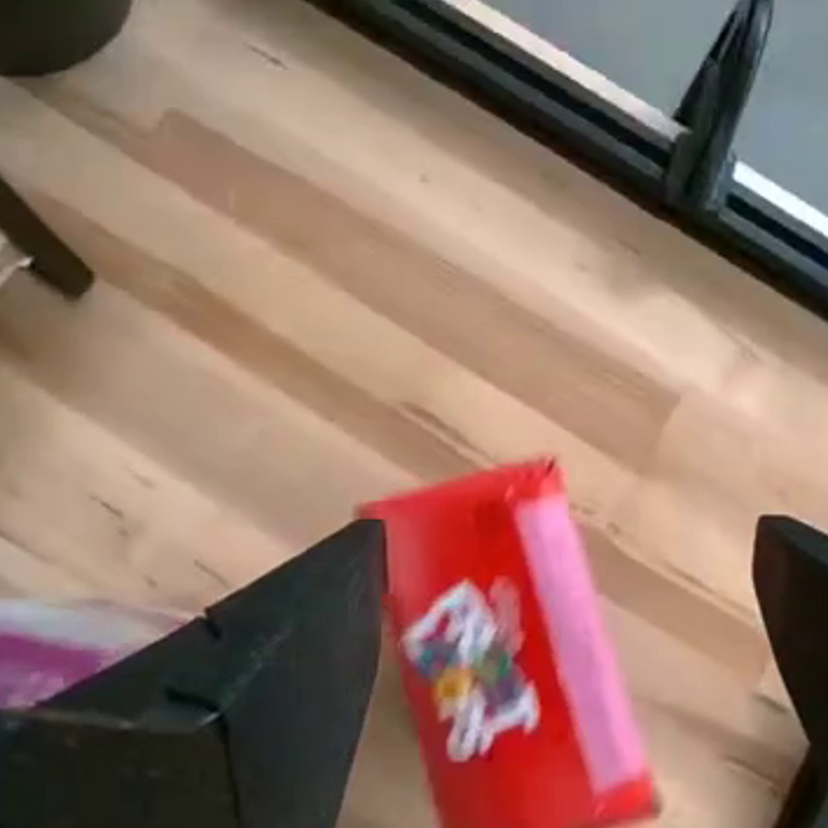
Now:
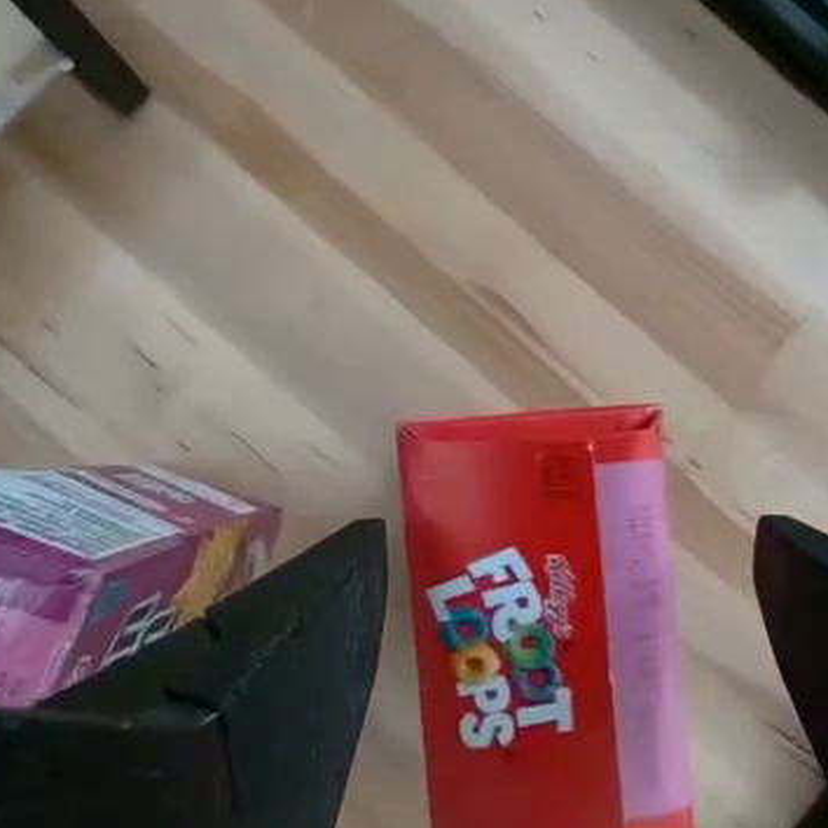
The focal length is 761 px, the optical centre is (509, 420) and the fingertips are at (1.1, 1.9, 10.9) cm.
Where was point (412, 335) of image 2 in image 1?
[350, 452]
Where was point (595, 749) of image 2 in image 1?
[559, 737]
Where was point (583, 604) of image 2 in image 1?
[528, 616]
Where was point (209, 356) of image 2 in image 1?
[168, 497]
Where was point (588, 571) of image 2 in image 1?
[526, 591]
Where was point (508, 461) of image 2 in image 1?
[447, 518]
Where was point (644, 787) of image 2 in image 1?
[607, 762]
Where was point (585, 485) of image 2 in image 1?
[512, 524]
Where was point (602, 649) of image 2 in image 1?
[549, 652]
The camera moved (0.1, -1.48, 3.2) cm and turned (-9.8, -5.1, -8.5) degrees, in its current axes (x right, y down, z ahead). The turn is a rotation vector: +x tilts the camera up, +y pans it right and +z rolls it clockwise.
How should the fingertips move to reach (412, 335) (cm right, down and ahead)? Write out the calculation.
Match in image 1: (350, 452)
Lens distortion: small
Without the rotation = (350, 452) rotated by (9.8, 5.1, 8.5) degrees = (425, 303)
Disparity in y = 303 - 335 = -32 px
Pixels from centre = 303 - 420 = -117 px
Depth = (focal length * move down - pixels from centre * move ahead) / disparity = (761 * (-1.48) - (-117) * 3.2) / (-32) = (-1126.28 - (-374.4)) / (-32) = -751.88 / (-32) = 23.5 cm
Right of the camera = (x - centre x) * depth / focal length = (412 - 509) * 23.5 / 761 = -3.0 cm
Down from the camera = (y - centre y) * depth / focal length = (335 - 420) * 23.5 / 761 = -2.6 cm
From the fingertips = (right, down, depth) - fingertips = (-3.0, -2.6, 23.5) - (1.1, 1.9, 10.9) = (-4.1, -4.5, 12.6) cm
Would closing now pinch that exact spot? no
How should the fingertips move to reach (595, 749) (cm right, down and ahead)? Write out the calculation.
Match in image 1: (559, 737)
Lens distortion: small
Without the rotation = (559, 737) rotated by (9.8, 5.1, 8.5) degrees = (587, 604)
Disparity in y = 604 - 749 = -145 px
Pixels from centre = 604 - 420 = 184 px
Depth = (focal length * move down - pixels from centre * move ahead) / disparity = (761 * (-1.48) - 184 * 3.2) / (-145) = (-1126.28 - 588.8) / (-145) = -1715.08 / (-145) = 11.8 cm
Right of the camera = (x - centre x) * depth / focal length = (595 - 509) * 11.8 / 761 = 1.3 cm
Down from the camera = (y - centre y) * depth / focal length = (749 - 420) * 11.8 / 761 = 5.1 cm
From the fingertips = (right, down, depth) - fingertips = (1.3, 5.1, 11.8) - (1.1, 1.9, 10.9) = (0.2, 3.2, 0.9) cm
Would closing now pinch that exact spot? no
